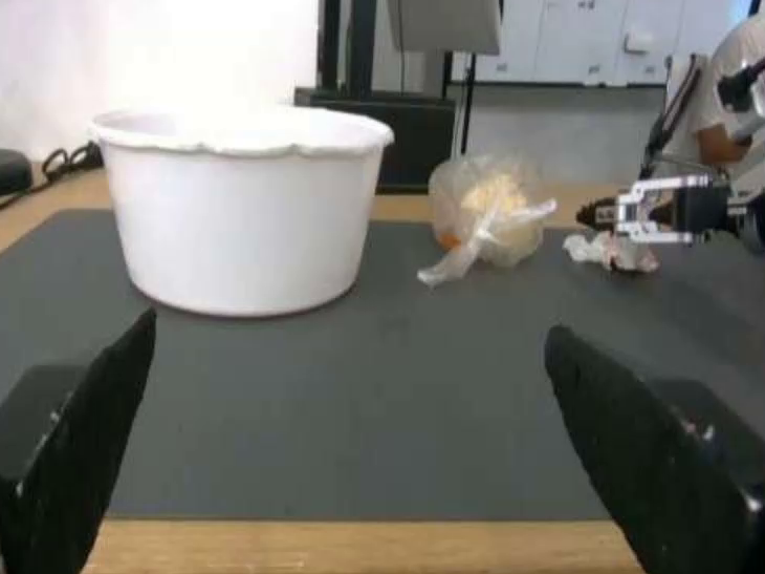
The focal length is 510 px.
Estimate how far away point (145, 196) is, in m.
0.32
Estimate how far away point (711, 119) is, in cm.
180.7
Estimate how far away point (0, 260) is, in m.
0.41
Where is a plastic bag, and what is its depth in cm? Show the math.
Position in the image: (486, 220)
Edge pixels: (434, 217), (542, 231)
Apparent span = √((542 − 434)² + (231 − 217)²) = 109 px
True span ≈ 9.3 cm
Depth = focal length × true span ÷ apparent span = 510 × 9.3 ÷ 109 = 43.5 cm
